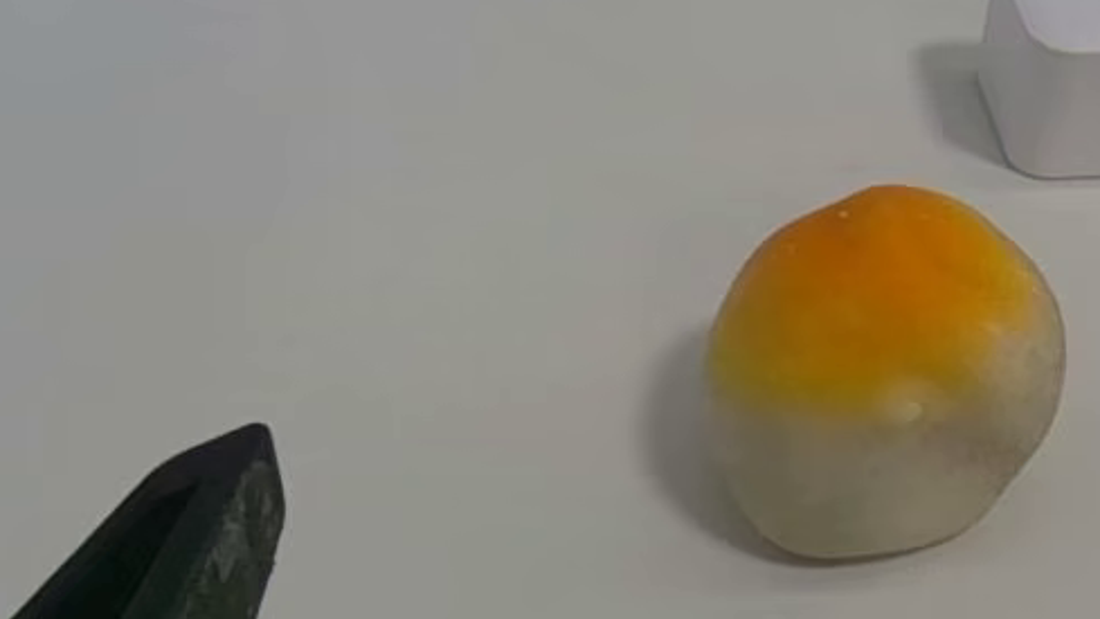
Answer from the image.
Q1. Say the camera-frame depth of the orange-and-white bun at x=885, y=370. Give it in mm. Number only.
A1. 212

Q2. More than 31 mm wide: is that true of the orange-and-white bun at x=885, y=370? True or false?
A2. true

